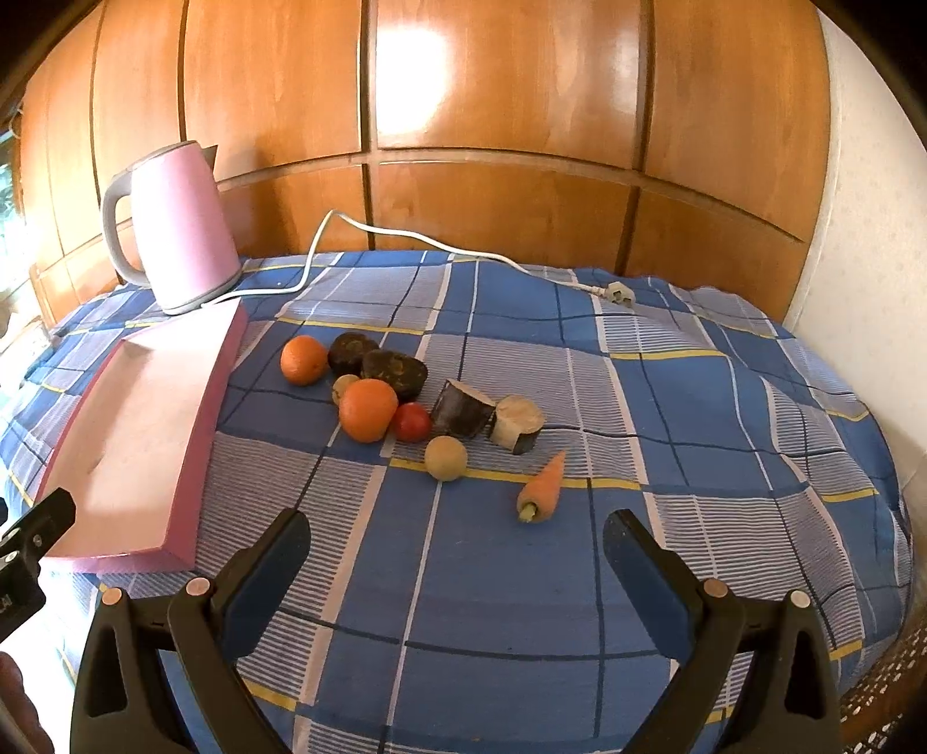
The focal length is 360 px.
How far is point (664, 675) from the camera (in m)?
0.111
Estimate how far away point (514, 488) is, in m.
0.205
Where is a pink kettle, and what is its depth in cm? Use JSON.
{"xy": [185, 242], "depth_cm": 32.7}
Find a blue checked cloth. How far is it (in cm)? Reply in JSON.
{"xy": [435, 622], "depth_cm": 14.2}
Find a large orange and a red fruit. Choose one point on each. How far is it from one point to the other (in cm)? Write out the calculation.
Large orange: pixel (368, 404), depth ≈ 21.1 cm
Red fruit: pixel (410, 425), depth ≈ 22.1 cm
Difference in the image plane ≈ 2.7 cm
Depth difference = 22.1 − 21.1 = 1.0 cm
Total distance = √(difference in the image plane² + depth difference²) = √(2.7² + 1.0²) = 2.9 cm
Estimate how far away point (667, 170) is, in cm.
35.4
